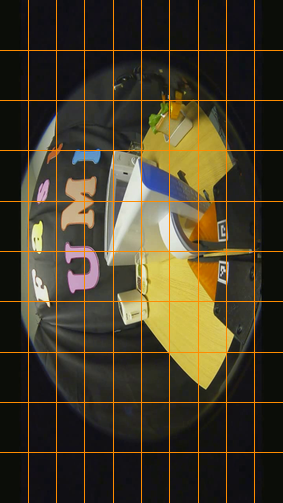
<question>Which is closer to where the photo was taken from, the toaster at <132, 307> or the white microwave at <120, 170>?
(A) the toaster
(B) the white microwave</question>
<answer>B</answer>
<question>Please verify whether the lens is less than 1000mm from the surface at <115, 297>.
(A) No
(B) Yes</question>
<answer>B</answer>
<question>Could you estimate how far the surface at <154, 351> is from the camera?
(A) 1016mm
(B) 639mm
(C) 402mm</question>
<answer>B</answer>
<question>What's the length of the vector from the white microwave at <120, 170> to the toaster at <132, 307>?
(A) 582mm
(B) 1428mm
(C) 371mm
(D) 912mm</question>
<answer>A</answer>
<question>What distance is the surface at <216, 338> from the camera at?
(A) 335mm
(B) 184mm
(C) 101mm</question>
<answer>B</answer>
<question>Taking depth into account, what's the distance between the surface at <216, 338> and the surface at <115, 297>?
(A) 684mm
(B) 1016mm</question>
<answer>A</answer>
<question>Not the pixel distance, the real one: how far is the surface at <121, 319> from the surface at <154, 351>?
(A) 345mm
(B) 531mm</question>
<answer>A</answer>
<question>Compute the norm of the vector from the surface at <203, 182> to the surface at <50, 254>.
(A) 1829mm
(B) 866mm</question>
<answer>B</answer>
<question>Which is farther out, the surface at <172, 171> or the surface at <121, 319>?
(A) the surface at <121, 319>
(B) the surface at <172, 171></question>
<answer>A</answer>
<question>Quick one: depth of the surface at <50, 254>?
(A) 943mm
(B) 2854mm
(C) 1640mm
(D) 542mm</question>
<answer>D</answer>
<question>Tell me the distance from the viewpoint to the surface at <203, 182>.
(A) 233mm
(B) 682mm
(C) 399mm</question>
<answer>A</answer>
